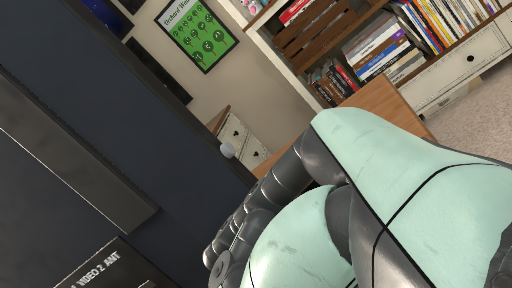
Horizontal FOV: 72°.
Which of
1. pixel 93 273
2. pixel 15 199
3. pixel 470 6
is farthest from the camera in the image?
pixel 470 6

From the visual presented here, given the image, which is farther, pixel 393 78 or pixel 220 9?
pixel 220 9

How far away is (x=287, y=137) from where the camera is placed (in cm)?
249.1

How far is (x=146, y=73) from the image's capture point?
0.930 feet

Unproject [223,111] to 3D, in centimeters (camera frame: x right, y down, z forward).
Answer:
(-21.2, -21.2, 230.5)

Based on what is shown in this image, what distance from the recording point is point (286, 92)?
2.352m

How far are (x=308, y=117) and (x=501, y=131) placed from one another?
44.78 inches

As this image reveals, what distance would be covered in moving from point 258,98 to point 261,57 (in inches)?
10.89

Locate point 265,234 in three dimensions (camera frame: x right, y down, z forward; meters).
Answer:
(0.003, 0.025, 0.099)

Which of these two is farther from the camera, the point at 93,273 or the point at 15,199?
the point at 93,273

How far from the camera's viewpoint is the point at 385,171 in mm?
79

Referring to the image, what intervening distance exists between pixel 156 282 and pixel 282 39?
5.670ft

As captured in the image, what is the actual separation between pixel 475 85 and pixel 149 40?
6.399 feet

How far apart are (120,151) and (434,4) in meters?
1.858

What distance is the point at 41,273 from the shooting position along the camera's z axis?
32.0 centimetres

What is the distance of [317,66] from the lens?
2221mm

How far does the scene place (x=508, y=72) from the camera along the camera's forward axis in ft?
5.857

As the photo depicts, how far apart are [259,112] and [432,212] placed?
238.5 cm

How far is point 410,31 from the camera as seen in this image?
69.64 inches

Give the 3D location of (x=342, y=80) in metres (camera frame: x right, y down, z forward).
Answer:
(0.479, -0.352, 1.961)

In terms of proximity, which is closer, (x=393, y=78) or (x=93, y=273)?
(x=93, y=273)

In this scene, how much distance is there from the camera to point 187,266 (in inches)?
11.52

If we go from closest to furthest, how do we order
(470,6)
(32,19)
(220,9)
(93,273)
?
(32,19), (93,273), (470,6), (220,9)
